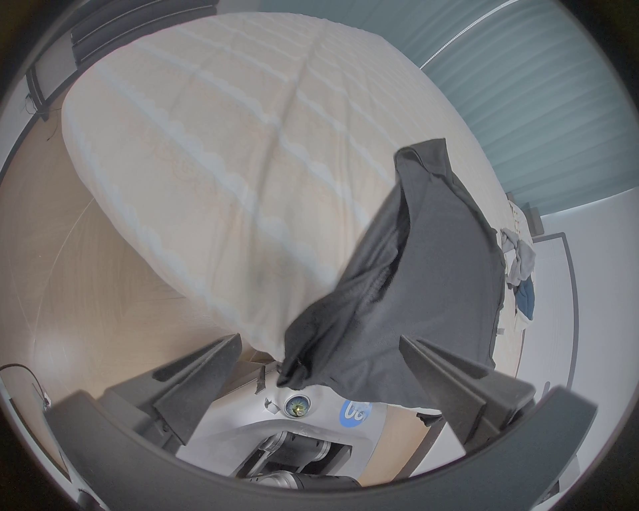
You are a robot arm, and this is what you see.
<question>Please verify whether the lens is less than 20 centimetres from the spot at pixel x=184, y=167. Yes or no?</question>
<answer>Yes</answer>
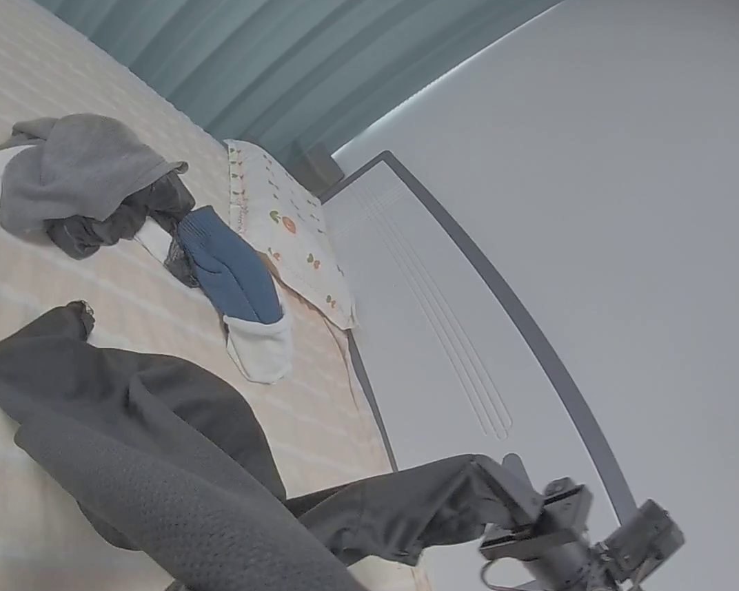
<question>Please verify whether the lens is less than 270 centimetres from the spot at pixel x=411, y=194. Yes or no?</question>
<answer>Yes</answer>
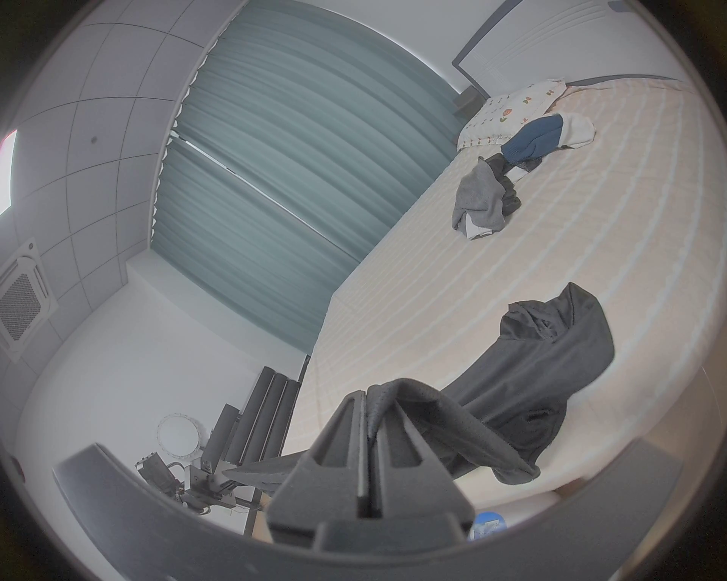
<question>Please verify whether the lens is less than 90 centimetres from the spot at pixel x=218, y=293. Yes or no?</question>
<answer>No</answer>
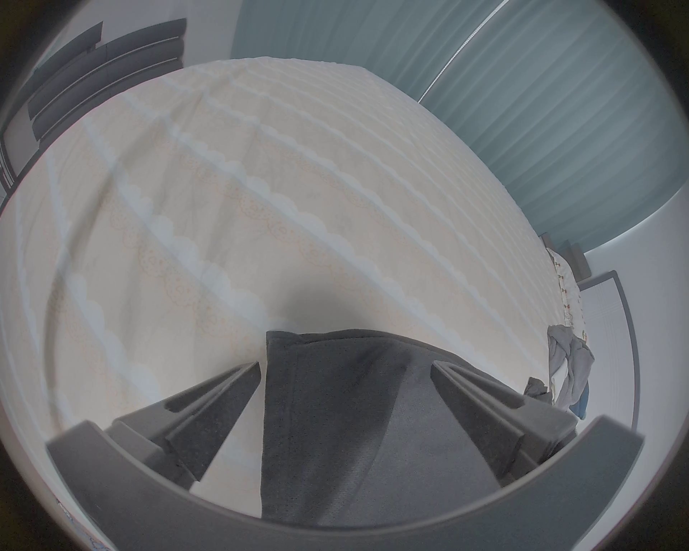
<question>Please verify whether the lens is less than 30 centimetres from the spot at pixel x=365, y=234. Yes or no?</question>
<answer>Yes</answer>
